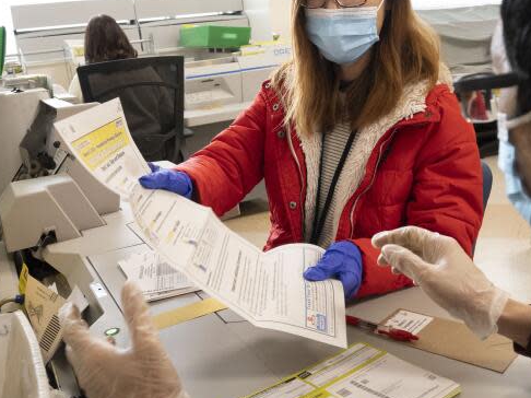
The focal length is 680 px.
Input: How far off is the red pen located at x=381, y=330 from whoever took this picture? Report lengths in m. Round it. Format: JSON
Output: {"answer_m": 0.81}
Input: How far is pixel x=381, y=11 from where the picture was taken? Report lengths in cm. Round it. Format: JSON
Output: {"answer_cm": 112}
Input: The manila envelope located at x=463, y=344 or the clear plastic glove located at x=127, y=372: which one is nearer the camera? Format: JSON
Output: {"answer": "clear plastic glove"}
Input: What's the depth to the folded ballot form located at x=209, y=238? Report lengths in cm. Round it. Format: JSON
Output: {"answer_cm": 84}
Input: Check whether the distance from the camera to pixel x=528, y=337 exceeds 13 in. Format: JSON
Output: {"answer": true}
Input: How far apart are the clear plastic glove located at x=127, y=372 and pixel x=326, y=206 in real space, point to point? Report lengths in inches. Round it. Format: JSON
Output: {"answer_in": 22}
